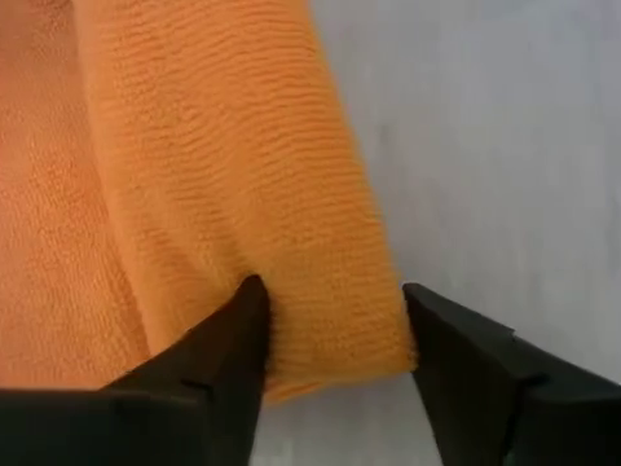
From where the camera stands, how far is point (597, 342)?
0.352 feet

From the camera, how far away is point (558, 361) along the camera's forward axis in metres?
0.066

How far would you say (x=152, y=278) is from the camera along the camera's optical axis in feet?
0.342

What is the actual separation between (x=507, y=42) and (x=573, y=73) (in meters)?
0.020

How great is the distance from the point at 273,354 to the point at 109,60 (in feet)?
0.279

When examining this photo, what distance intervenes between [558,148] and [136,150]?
11.2 centimetres

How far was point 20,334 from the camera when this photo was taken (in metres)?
0.114

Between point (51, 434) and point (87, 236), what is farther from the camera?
point (87, 236)

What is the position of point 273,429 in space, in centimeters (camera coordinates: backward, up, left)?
(-10.8, -5.1, 1.0)

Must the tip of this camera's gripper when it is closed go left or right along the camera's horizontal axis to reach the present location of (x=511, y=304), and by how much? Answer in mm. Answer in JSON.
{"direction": "right", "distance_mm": 45}

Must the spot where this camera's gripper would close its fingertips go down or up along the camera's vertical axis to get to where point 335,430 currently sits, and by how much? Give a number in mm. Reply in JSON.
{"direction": "down", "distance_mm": 31}

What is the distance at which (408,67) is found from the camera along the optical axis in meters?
0.119

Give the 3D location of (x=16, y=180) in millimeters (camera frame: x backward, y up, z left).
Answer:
(-120, 15, 87)

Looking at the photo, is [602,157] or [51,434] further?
[602,157]

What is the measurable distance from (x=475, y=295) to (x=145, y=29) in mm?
108

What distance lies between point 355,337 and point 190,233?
0.047 m

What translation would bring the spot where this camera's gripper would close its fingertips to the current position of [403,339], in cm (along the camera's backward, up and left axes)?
(1.5, -0.4, -1.4)

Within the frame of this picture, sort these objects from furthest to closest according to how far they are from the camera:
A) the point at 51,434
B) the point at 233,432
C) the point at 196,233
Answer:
1. the point at 196,233
2. the point at 233,432
3. the point at 51,434

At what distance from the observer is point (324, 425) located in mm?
108

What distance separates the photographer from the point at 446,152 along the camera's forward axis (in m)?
0.115

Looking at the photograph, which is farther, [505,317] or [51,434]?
[505,317]

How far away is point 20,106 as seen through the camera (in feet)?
0.404

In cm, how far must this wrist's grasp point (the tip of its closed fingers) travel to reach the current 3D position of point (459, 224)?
4.0

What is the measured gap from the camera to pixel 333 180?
0.099 m

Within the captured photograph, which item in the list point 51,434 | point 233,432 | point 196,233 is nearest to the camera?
point 51,434

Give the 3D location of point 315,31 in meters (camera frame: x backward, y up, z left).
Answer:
(-0.104, 0.050, -0.001)
